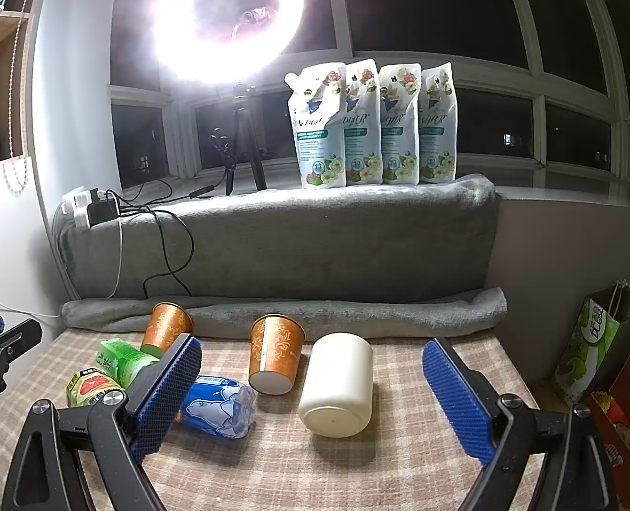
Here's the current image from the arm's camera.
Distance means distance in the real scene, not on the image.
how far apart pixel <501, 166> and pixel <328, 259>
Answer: 108.9 cm
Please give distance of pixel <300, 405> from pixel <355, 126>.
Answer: 42.8 cm
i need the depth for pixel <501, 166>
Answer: 103.7 cm
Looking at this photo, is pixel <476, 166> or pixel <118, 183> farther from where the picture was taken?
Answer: pixel <476, 166>
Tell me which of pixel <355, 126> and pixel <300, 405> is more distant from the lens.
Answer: pixel <355, 126>
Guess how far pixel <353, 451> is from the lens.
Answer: 23.8 cm
